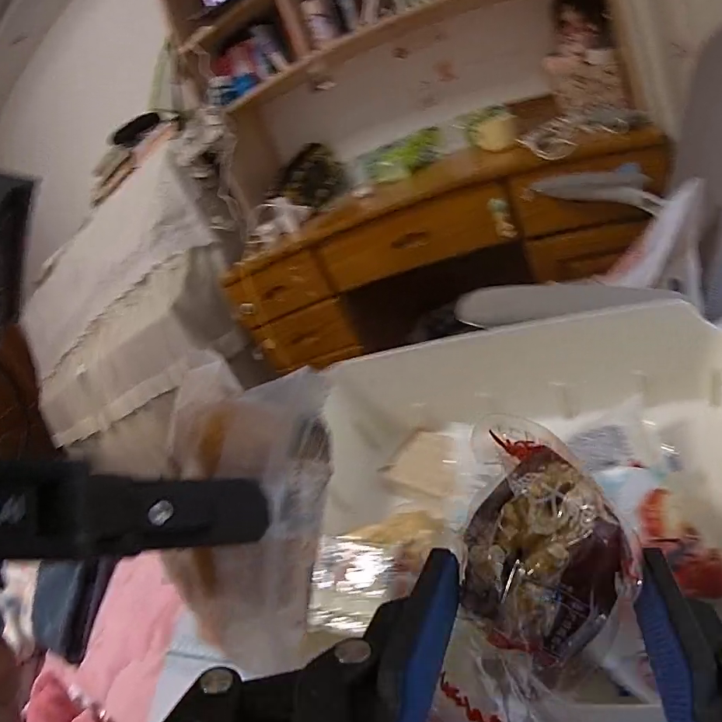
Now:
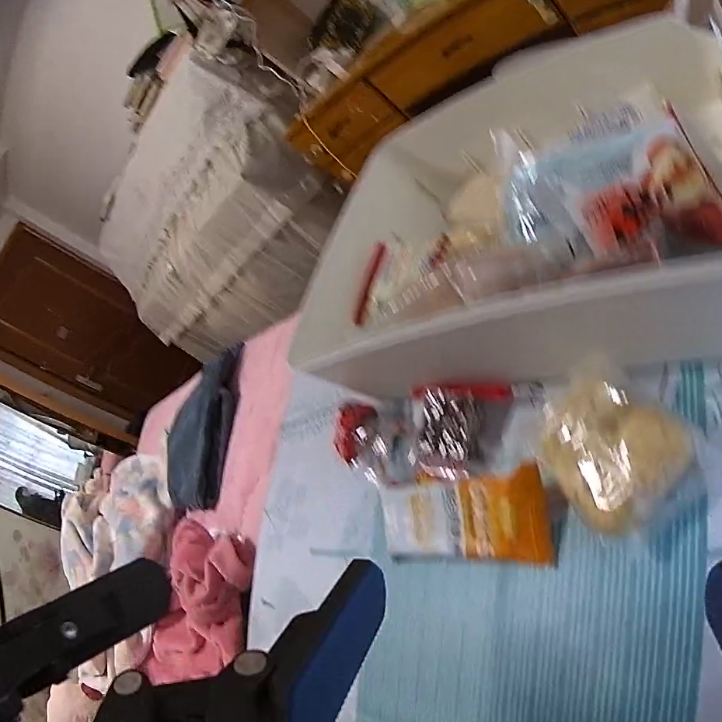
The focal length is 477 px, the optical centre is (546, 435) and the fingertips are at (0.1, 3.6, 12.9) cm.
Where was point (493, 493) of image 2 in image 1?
out of view
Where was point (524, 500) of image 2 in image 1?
out of view
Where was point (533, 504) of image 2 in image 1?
out of view
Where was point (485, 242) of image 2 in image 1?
[431, 534]
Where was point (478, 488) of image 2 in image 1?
out of view
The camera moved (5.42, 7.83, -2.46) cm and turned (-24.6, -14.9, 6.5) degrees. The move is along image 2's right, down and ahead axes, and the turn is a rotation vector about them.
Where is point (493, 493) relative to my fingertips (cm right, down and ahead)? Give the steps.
Same point in image 1: out of view, so can't triangulate
Depth ≈ 24.5 cm
Right of the camera = (x - centre x) * depth / focal length = (493 - 546) * 24.5 / 477 = -2.7 cm
Down from the camera = (y - centre y) * depth / focal length = (493 - 435) * 24.5 / 477 = 3.0 cm
Offset = (right, down, depth) - fingertips = (-2.7, 3.0, 24.5) - (0.1, 3.6, 12.9) = (-2.8, -0.6, 11.6) cm
Would the fingertips close on that exact spot? no
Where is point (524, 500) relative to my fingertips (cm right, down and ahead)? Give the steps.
Same point in image 1: out of view, so can't triangulate
Depth ≈ 24.0 cm
Right of the camera = (x - centre x) * depth / focal length = (524 - 546) * 24.0 / 477 = -1.1 cm
Down from the camera = (y - centre y) * depth / focal length = (500 - 435) * 24.0 / 477 = 3.3 cm
Offset = (right, down, depth) - fingertips = (-1.1, 3.3, 24.0) - (0.1, 3.6, 12.9) = (-1.2, -0.3, 11.1) cm
Would the fingertips close on that exact spot? no
